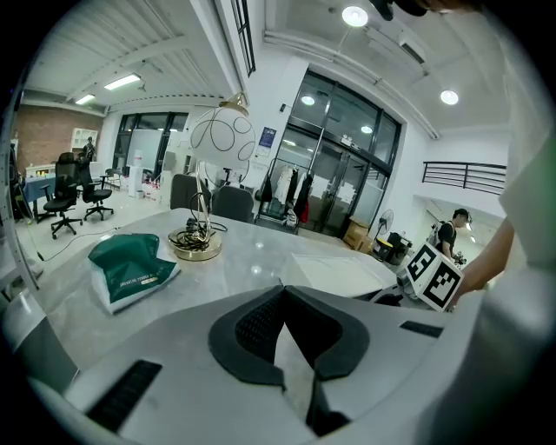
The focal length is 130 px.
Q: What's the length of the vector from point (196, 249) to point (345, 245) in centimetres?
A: Somewhere around 366.0 cm.
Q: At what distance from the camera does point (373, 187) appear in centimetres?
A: 347.4 cm from the camera.
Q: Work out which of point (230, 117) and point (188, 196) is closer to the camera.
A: Point (230, 117).
